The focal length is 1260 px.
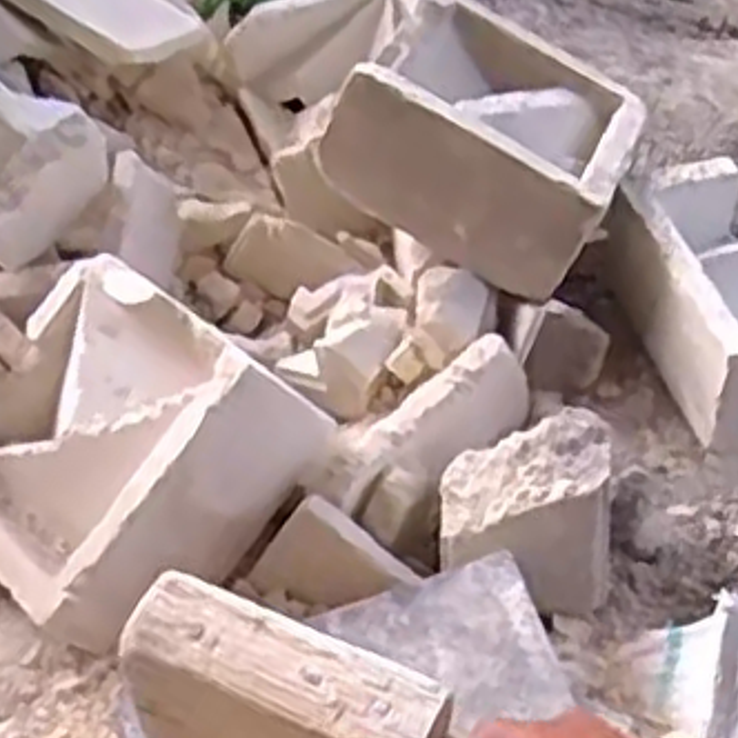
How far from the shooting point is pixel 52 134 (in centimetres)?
91.4

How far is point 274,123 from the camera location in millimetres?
1159

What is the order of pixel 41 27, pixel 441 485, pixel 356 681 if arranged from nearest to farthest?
1. pixel 356 681
2. pixel 441 485
3. pixel 41 27

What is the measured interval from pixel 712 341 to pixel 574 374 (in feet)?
0.383

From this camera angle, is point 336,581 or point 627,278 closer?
point 336,581

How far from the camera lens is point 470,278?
93.3 centimetres

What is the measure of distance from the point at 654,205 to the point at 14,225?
0.462 m

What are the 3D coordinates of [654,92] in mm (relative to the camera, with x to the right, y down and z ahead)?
(264, -255, 1162)

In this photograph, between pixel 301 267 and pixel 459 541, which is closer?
pixel 459 541

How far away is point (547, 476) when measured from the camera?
0.777 metres

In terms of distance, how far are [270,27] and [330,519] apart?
0.541 meters

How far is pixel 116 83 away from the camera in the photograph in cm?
118.0

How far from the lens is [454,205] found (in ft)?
3.002

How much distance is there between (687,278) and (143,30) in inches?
20.66

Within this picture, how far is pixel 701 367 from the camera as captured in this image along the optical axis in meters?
0.866

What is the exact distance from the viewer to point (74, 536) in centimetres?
83.1

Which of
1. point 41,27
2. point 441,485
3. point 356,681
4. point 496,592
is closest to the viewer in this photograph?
point 356,681

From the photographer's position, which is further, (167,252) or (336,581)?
(167,252)

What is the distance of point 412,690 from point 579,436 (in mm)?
291

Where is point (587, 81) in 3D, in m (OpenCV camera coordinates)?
(0.173, -0.226, 0.995)

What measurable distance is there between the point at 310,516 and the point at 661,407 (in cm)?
30.1

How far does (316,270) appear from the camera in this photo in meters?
1.024

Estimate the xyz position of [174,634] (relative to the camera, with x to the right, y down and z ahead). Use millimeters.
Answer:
(-83, 115, 552)
